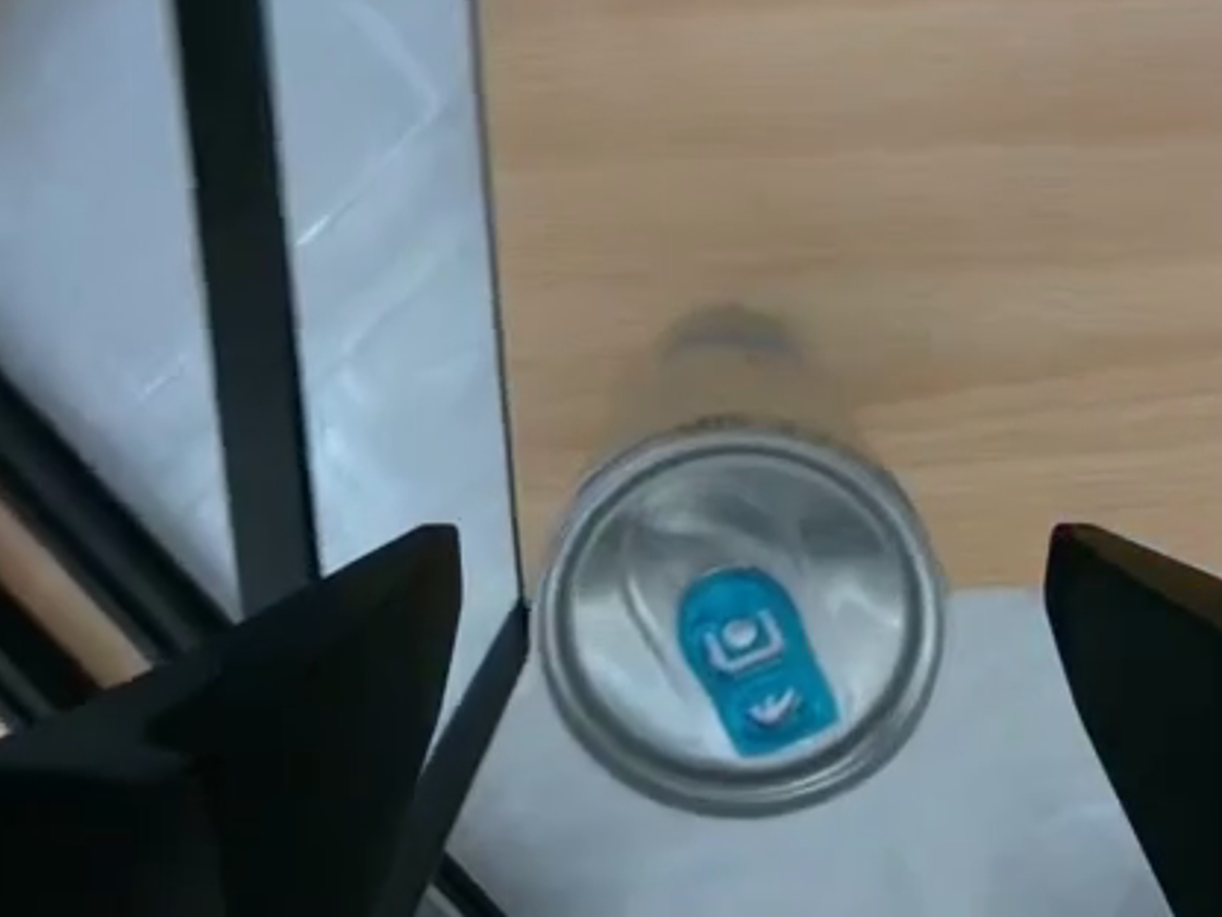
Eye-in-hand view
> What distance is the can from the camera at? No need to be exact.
about 0.11 m
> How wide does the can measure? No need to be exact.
about 0.05 m
